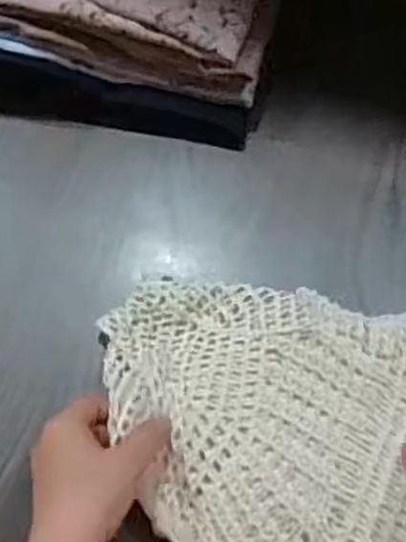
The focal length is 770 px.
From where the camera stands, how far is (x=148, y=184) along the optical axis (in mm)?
689

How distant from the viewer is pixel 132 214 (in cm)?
67.8

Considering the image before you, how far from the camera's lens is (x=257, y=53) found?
666mm

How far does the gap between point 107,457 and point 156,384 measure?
0.301ft

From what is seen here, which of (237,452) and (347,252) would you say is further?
(347,252)

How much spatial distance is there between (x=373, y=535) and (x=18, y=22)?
488 mm

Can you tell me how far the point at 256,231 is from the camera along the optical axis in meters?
0.679

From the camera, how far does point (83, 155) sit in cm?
69.6

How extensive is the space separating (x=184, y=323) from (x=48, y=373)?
11.8 cm

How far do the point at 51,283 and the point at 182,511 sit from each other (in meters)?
0.219

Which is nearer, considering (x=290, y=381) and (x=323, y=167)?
(x=290, y=381)

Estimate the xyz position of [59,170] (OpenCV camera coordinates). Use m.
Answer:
(-0.130, -0.091, 0.692)

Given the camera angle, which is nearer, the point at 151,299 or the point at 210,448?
the point at 210,448

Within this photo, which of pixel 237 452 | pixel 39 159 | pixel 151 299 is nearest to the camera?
pixel 237 452

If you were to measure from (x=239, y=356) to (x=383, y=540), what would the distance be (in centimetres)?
15.9

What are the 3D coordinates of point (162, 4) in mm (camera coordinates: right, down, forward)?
(-34, -225, 635)

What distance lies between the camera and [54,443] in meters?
0.502

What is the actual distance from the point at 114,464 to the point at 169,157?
0.985 feet

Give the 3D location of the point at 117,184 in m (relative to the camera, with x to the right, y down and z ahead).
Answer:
(-0.077, -0.078, 0.689)

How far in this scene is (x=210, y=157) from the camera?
0.703 metres

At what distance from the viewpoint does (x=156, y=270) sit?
2.149 ft

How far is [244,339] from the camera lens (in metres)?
0.602

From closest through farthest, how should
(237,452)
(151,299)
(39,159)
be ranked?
(237,452) → (151,299) → (39,159)
